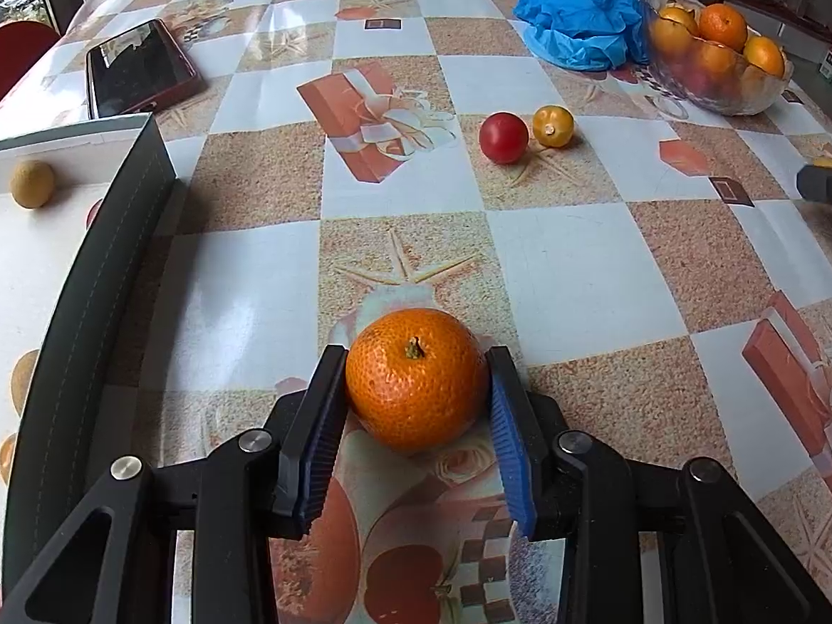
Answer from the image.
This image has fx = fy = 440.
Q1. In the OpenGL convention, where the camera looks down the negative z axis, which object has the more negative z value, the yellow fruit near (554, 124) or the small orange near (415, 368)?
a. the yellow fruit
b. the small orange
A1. a. the yellow fruit

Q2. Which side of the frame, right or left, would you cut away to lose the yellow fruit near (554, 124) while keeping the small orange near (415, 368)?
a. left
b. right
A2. b. right

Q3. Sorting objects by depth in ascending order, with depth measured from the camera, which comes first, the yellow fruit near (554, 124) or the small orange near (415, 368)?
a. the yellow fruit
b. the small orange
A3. b. the small orange

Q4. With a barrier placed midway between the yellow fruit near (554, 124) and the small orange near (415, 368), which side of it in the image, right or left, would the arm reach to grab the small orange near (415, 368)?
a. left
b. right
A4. a. left

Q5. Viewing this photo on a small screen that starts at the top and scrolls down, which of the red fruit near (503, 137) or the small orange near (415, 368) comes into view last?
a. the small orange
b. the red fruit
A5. a. the small orange

